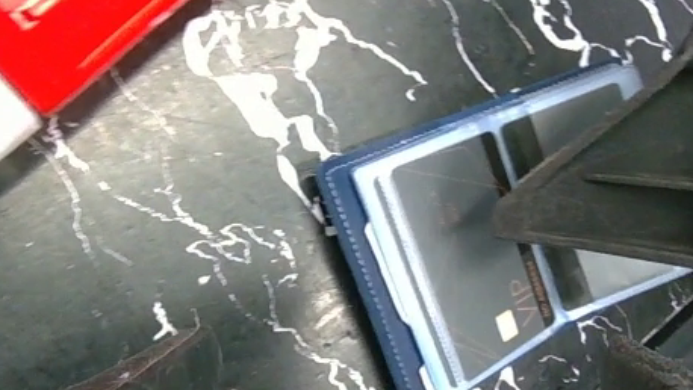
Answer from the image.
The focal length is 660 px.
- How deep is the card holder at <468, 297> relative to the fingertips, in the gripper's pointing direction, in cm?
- 7.5 centimetres more.
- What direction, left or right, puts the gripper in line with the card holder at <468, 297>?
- Right.
